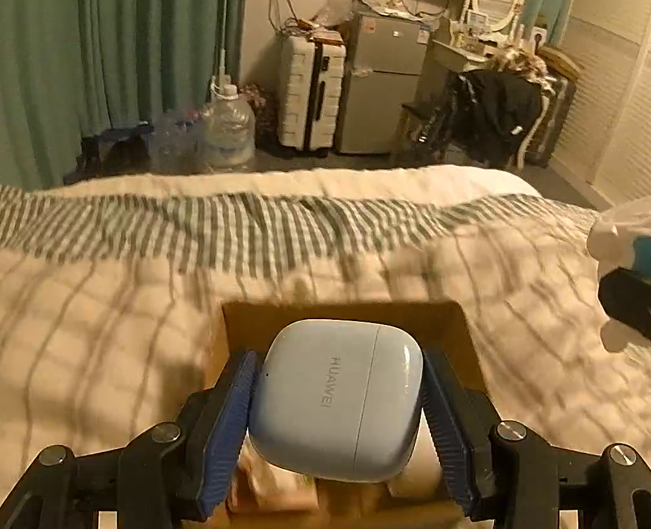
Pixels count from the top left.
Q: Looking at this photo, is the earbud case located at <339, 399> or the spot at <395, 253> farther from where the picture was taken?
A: That would be the spot at <395, 253>.
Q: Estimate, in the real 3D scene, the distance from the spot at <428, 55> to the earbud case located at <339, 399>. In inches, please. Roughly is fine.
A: They're about 97 in apart.
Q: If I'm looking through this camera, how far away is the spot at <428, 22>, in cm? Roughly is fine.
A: Somewhere near 199 cm.
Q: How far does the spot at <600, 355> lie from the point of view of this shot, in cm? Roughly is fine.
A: Approximately 38 cm.
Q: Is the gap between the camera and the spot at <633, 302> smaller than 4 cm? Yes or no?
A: no
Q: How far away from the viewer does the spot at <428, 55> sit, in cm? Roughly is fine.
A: Maybe 209 cm.
